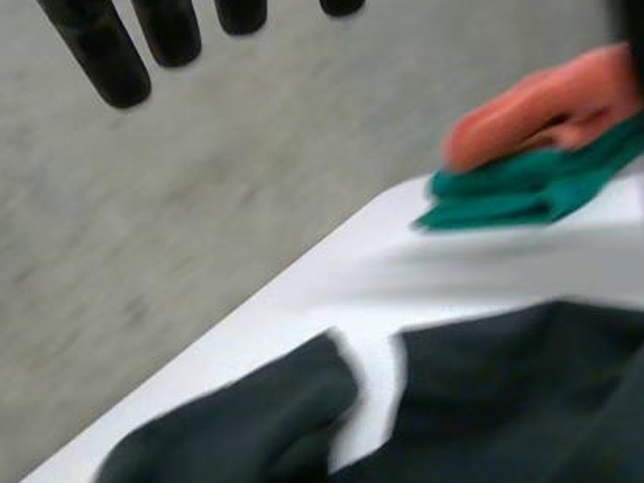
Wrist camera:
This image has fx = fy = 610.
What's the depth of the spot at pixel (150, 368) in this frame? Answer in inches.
Depth: 27.6 inches.
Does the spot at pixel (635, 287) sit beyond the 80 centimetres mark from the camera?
no
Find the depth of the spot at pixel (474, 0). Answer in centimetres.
The depth is 115.5 centimetres.
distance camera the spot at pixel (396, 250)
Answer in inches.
I'd say 26.0 inches.
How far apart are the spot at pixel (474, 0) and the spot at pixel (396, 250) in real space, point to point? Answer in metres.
About 0.717 metres.
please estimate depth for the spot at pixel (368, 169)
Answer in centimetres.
It's about 94.0 centimetres away.
